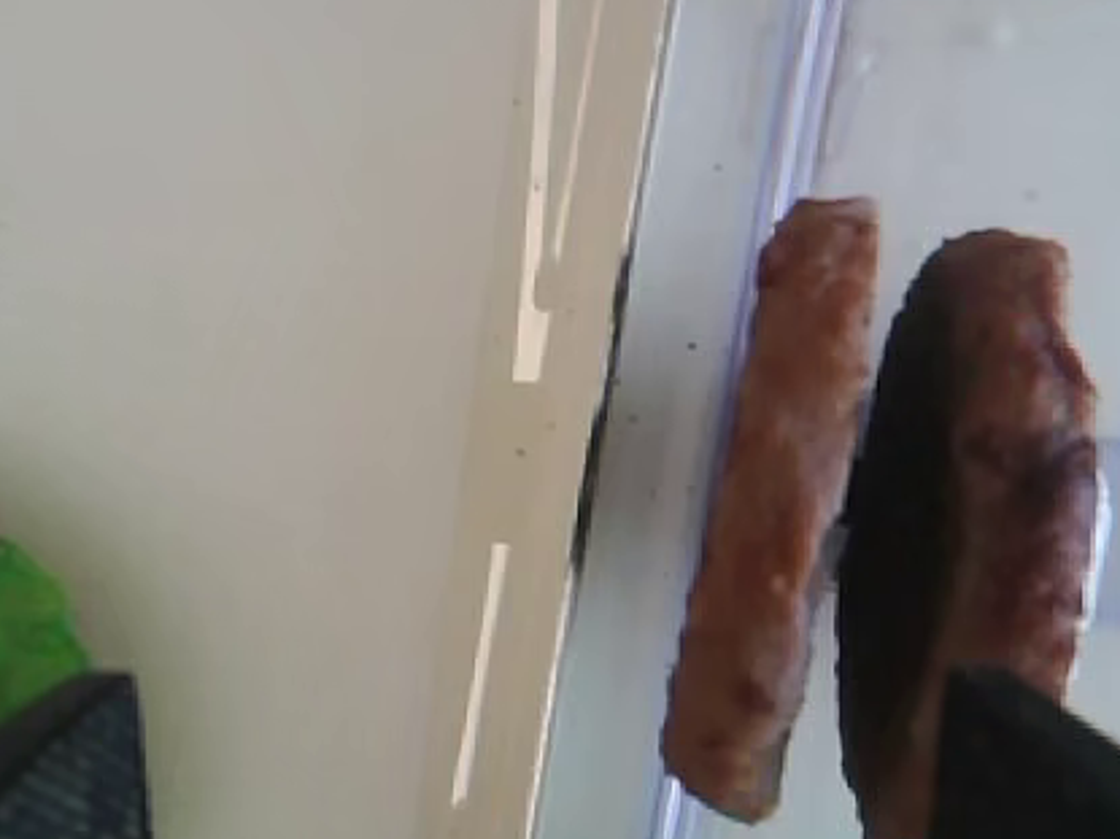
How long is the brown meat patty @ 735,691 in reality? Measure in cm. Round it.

close to 8 centimetres

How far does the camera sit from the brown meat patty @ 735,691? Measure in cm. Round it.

I'd say 16 centimetres.

